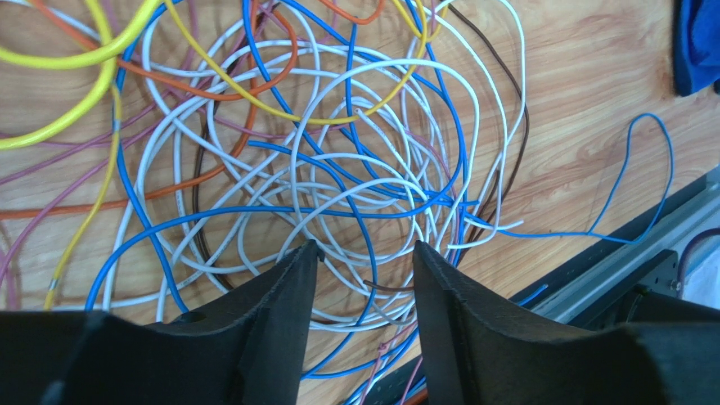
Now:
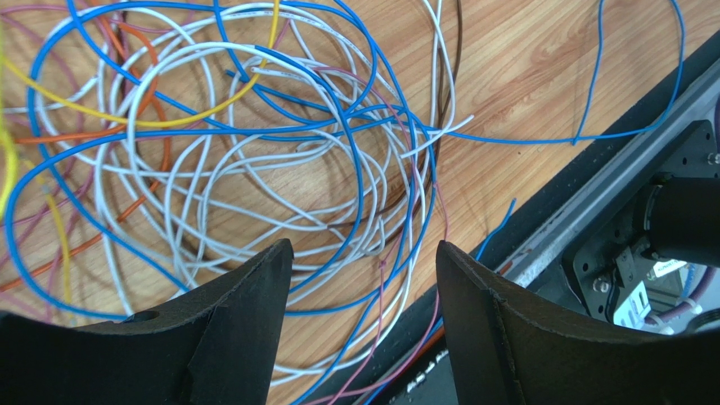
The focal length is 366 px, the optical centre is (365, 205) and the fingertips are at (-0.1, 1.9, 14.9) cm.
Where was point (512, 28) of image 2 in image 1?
[572, 124]
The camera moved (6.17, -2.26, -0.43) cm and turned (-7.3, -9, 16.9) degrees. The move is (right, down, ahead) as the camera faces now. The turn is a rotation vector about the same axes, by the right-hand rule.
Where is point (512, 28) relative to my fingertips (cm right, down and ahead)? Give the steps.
Same point in image 1: (572, 124)
Lens distortion: small
With the camera's turn undone = (572, 124) rotated by (7.3, 9, -16.9) degrees = (622, -14)
Shift in x = 622 - 512 = 110 px
Pixels from centre = 622 - 365 = 257 px
Depth = (focal length × move right - pixels from centre × move ahead) / shift = (366 × 6.17 - 257 × (-0.43)) / 110 = (2258.22 - (-110.51)) / 110 = 2368.73 / 110 = 21.5 cm
Right of the camera ≈ 8.8 cm
Down from the camera ≈ -10.5 cm
From the fingertips = (right, down, depth) - fingertips = (8.8, -10.5, 21.5) - (-0.1, 1.9, 14.9) = (8.9, -12.4, 6.6) cm
Between the fingers? no
